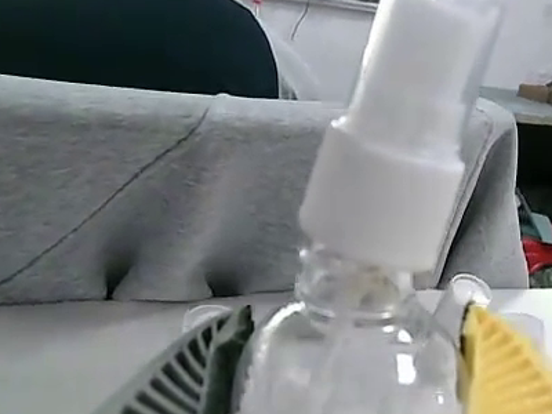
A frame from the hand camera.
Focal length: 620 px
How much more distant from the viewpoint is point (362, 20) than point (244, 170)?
Roughly 1573mm

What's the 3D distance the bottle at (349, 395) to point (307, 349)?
Roughly 10mm

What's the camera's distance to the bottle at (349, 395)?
Roughly 100mm

